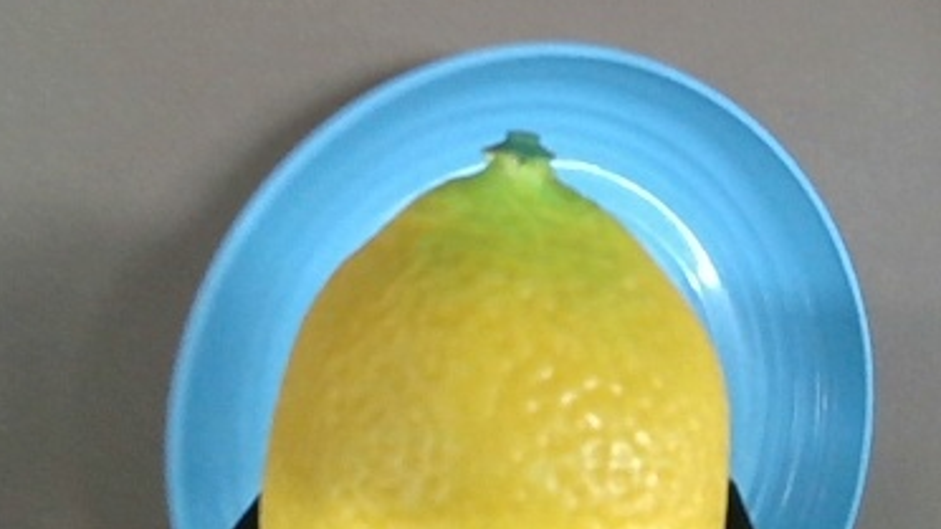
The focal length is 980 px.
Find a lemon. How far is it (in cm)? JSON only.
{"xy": [492, 504], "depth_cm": 10.5}
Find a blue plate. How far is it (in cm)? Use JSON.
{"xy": [643, 137], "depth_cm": 27.8}
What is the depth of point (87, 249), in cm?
23.4
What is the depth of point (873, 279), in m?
0.327
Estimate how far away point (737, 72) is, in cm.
30.9
